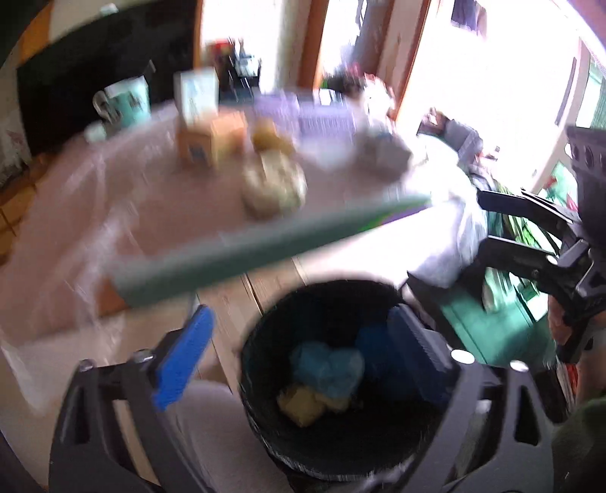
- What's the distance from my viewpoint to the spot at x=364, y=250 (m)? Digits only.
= 1.258
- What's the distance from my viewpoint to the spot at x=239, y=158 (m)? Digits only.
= 0.245
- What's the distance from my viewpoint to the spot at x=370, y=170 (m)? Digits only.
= 0.269
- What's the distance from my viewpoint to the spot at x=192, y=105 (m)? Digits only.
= 0.208
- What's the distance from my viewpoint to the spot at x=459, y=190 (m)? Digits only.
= 0.296
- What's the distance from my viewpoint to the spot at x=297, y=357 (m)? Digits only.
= 0.349
